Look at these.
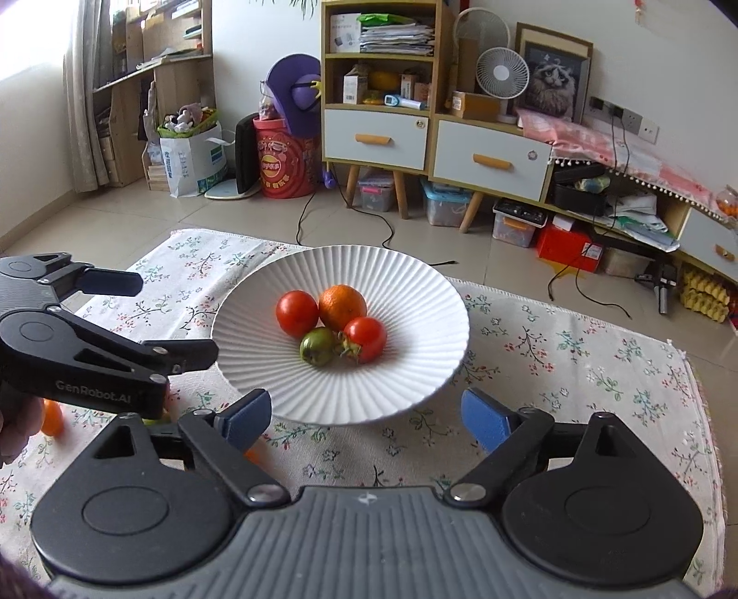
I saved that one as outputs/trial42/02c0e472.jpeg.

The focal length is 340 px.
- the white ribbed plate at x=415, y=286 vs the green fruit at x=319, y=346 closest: The green fruit.
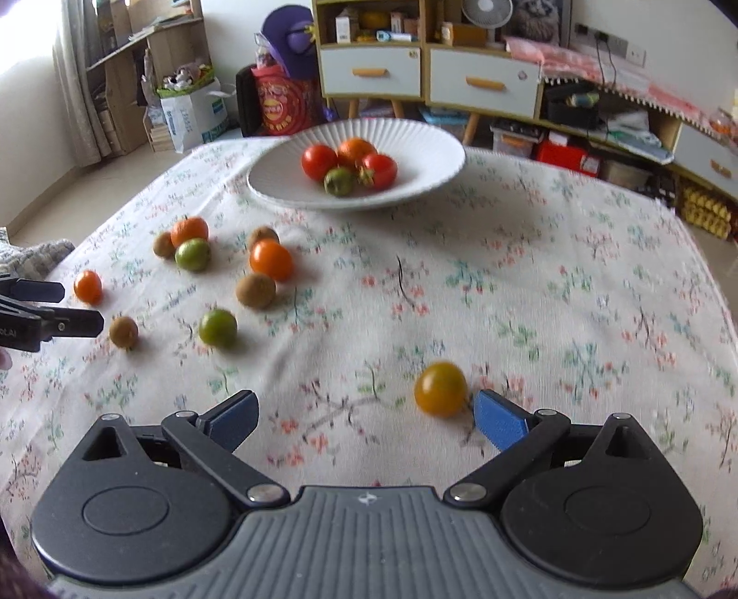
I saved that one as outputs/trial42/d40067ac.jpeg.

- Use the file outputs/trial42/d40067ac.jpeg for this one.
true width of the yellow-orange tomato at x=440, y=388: 1.1in.
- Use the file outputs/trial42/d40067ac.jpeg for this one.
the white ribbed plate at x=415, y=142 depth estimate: 13.4in.
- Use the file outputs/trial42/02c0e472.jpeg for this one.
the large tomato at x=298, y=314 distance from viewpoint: 11.0in.
